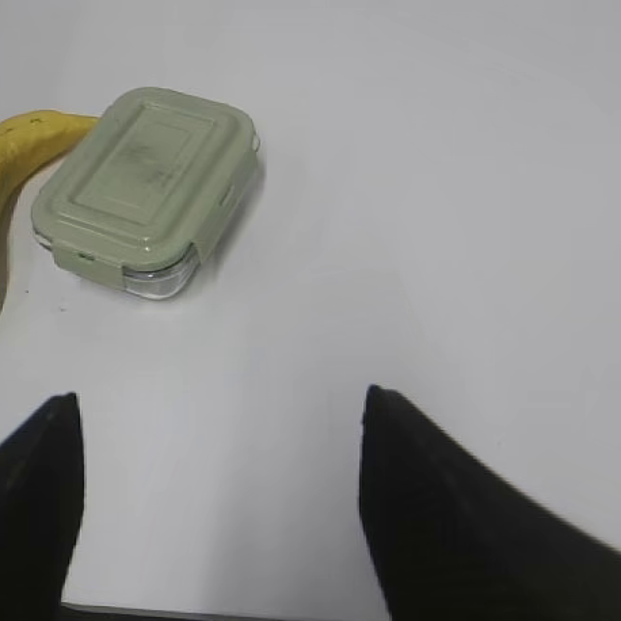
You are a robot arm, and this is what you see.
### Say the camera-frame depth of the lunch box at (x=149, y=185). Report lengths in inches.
15.6 in

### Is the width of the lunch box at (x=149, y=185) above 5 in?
No

